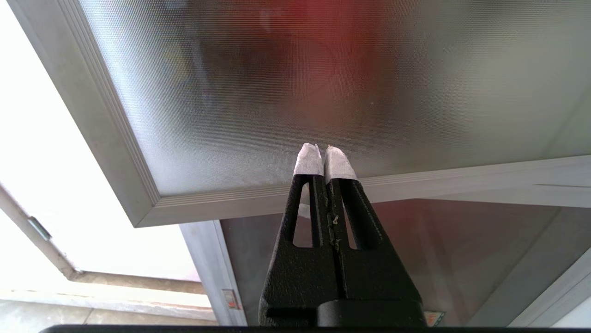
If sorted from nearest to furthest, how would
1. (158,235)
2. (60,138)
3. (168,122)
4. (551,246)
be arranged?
1. (168,122)
2. (551,246)
3. (60,138)
4. (158,235)

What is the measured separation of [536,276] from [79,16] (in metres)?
0.652

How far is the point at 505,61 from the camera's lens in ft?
0.695

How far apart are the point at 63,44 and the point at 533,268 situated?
0.626 m

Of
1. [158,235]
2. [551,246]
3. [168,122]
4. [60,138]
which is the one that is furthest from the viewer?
[158,235]

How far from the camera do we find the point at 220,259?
1.774 ft

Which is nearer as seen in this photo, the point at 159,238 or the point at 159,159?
the point at 159,159

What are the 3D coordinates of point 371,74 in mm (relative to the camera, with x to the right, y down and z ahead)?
(52, -65, 211)

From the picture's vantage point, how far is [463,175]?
0.935 feet

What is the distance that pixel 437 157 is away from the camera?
0.257 metres

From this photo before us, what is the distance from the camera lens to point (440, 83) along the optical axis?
215 mm

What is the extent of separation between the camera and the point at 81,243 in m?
0.956

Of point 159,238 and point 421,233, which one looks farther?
point 159,238

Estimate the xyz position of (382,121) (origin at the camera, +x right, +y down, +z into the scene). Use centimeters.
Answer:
(6.4, -3.5, 22.6)

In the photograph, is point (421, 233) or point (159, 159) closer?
point (159, 159)

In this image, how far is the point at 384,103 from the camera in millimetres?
217

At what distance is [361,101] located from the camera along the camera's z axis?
21.5 centimetres

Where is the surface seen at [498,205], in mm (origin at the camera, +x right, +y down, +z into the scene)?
(263, 49, 389)

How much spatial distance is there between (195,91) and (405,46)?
14.6 cm

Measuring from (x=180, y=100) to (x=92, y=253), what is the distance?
1.050 metres

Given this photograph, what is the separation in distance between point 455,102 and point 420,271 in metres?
0.367

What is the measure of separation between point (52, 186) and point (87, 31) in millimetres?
826

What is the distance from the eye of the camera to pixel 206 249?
0.523 metres
